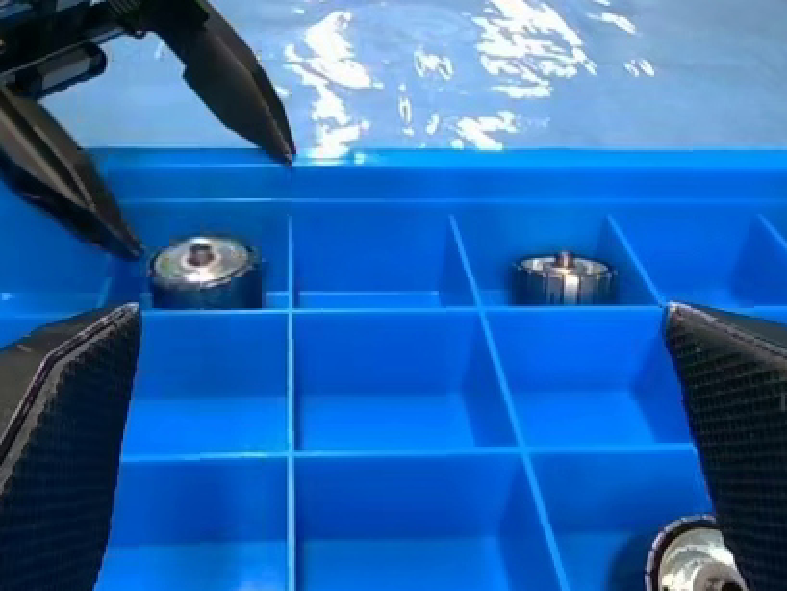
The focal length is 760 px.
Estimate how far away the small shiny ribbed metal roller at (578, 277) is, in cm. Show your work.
Physical size ≈ 3.1 cm
Endpoints: (514, 279), (614, 276)
Apparent size = √((614 − 514)² + (279 − 276)²) = 100 px
Depth = focal length × physical size / apparent size = 760 × 3.1 / 100 = 23.6 cm
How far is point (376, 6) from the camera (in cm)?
51.8
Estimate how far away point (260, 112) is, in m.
0.244
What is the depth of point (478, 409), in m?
0.216
